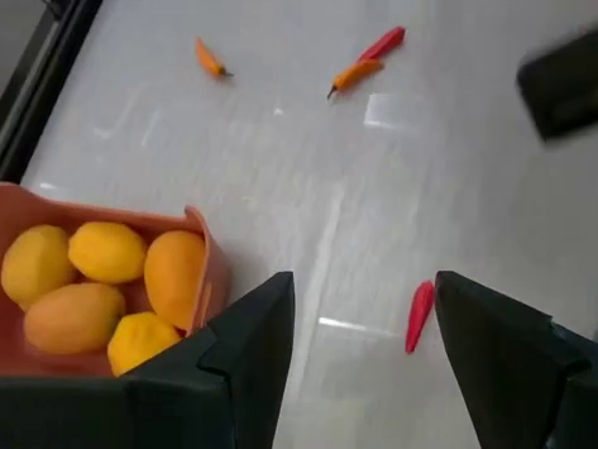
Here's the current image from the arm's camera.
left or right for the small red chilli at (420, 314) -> Right
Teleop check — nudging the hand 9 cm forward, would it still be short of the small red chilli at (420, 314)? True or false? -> True
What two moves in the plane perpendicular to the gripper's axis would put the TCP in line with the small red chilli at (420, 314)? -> Right by 5.9 cm, down by 11.2 cm
